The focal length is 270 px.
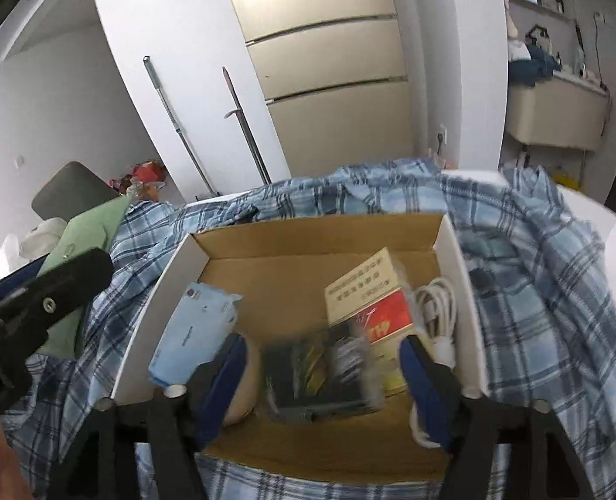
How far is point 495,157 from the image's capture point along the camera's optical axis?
1.009 metres

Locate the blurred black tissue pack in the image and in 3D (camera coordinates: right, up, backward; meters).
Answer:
[317,380], at (0.005, -0.068, -0.128)

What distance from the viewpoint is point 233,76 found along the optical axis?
1191 mm

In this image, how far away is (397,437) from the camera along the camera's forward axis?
0.406 ft

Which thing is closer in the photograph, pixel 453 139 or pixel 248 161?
pixel 453 139

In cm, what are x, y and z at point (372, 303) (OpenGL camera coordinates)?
(3.9, -3.2, -15.5)

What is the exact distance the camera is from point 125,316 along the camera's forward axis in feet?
0.821

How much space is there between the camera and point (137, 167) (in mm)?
2431

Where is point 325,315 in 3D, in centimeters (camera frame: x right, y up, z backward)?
(1.3, -5.0, -19.7)

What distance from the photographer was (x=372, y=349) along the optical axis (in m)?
0.136

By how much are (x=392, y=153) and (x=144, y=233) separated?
37.01 inches

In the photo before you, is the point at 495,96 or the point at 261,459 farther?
the point at 495,96

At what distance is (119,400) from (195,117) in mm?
1609

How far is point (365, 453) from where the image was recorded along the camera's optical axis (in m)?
0.122

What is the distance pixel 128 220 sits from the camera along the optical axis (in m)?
0.352

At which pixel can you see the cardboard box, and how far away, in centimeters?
[457, 261], 16.0 centimeters

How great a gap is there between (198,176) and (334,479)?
1.841 m

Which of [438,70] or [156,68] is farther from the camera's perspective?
[156,68]

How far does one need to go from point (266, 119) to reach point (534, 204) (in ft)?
4.813
